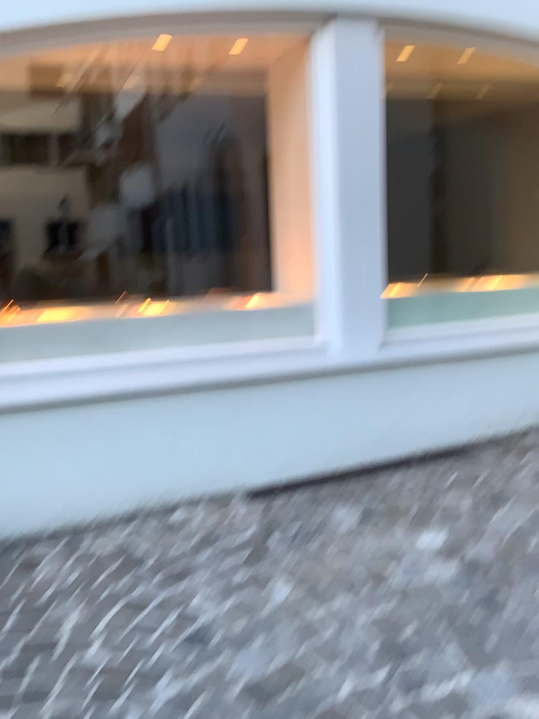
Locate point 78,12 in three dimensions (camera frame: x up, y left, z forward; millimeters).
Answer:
(1201, 661, 2630)

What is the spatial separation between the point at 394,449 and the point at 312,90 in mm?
1550

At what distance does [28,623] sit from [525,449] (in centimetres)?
200

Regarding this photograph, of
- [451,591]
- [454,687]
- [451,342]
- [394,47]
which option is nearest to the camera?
[454,687]

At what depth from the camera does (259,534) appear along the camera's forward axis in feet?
8.81

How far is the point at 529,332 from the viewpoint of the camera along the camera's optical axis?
3.44 m

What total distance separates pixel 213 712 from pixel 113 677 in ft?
1.16

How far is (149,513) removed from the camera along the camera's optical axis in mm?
2877

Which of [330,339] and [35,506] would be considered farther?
[330,339]

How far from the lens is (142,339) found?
9.65 feet

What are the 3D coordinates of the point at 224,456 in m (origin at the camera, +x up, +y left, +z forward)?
(-0.39, 0.18, 3.06)

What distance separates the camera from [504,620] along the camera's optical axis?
79.7 inches

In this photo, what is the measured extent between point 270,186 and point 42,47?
1088 mm

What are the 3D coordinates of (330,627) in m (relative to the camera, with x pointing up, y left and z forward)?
(-0.73, -0.17, 2.08)

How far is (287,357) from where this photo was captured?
10.2 feet

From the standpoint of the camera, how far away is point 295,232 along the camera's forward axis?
3371mm

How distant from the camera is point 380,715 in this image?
1.74 meters

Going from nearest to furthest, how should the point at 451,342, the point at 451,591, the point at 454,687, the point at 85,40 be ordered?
the point at 454,687, the point at 451,591, the point at 85,40, the point at 451,342

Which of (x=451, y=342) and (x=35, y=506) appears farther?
(x=451, y=342)

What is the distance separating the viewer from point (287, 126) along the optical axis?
10.7ft

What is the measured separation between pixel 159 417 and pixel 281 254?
94 centimetres

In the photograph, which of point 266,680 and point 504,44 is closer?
point 266,680

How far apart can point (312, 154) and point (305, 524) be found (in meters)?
1.52
